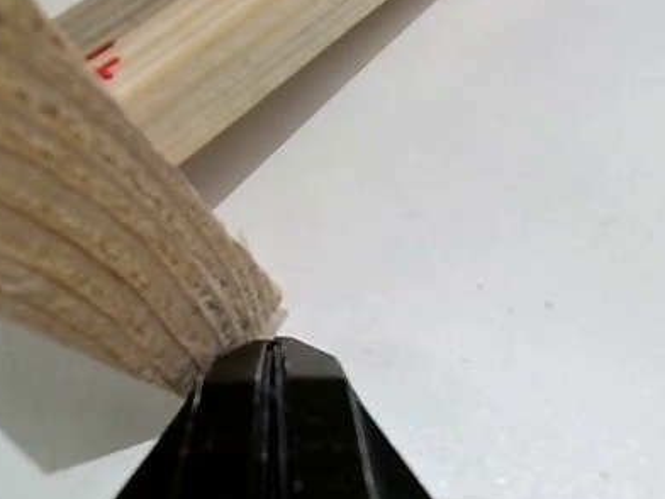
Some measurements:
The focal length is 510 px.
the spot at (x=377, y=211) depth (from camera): 118mm
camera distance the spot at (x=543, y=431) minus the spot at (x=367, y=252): -24mm
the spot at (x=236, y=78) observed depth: 116mm
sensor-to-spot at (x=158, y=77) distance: 103mm
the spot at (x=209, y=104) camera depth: 113mm
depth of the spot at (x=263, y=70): 121mm
